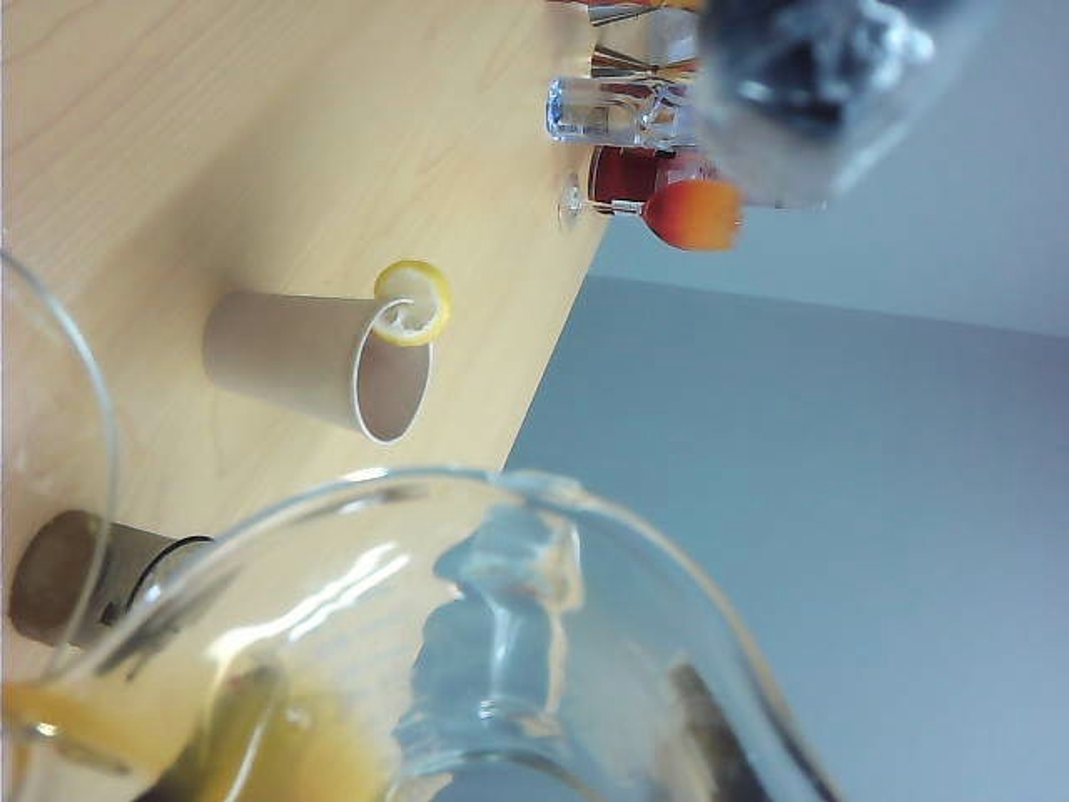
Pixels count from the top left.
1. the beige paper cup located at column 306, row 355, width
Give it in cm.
Best guess: 5.6 cm.
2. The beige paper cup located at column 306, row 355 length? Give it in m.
Approximately 0.111 m.
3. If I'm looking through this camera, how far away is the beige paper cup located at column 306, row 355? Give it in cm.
It's about 35.2 cm away.
